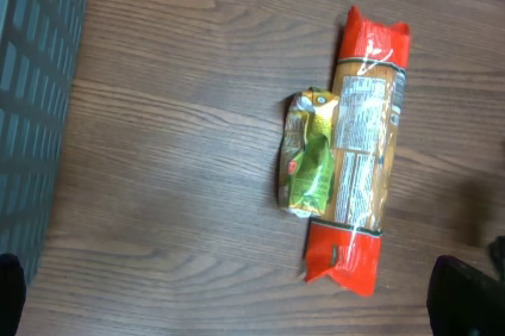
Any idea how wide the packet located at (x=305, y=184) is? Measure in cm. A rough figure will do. Around 5 cm.
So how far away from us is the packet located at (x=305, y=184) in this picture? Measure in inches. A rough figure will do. Around 15 in.
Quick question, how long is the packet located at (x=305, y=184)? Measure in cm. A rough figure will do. Around 13 cm.
